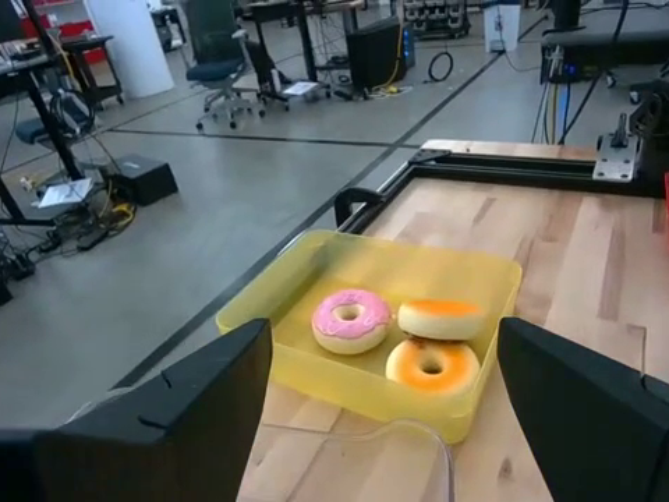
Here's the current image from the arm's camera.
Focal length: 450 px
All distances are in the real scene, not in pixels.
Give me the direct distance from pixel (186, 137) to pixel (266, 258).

270 centimetres

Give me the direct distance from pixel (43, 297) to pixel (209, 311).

105 centimetres

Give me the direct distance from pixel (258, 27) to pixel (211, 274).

342 centimetres

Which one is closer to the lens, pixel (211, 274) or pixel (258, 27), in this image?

pixel (211, 274)

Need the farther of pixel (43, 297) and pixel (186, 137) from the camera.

pixel (186, 137)

